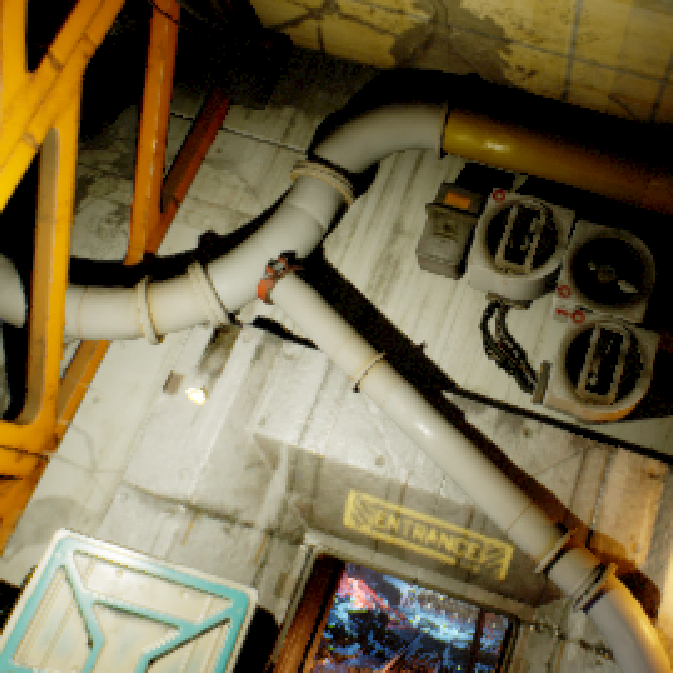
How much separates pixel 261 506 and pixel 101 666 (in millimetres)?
1636

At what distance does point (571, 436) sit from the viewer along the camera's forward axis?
22.1ft

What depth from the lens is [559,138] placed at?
7.09 metres

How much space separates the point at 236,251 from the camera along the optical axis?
7.37m

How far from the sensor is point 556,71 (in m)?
7.10

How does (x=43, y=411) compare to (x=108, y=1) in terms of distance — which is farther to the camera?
(x=43, y=411)

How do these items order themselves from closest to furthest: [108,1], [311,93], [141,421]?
[108,1] → [141,421] → [311,93]

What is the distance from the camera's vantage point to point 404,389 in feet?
22.4

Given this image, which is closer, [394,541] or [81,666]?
[81,666]

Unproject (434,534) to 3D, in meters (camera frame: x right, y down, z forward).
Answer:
(0.88, 1.68, 7.03)

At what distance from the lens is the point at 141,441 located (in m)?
7.32

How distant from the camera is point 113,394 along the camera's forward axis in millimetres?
7953

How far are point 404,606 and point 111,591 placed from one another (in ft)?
87.1

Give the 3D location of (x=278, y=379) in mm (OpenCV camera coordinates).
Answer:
(-451, 351, 7378)

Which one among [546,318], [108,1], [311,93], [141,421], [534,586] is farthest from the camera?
[311,93]

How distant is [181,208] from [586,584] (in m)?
5.21

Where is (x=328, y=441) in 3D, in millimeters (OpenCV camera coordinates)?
(-10, 882, 7142)

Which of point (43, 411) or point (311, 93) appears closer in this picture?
point (43, 411)

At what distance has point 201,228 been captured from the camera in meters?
8.26

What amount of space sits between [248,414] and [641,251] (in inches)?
147

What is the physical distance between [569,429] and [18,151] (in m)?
4.90

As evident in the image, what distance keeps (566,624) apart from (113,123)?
661 centimetres

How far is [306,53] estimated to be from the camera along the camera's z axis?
28.3 feet
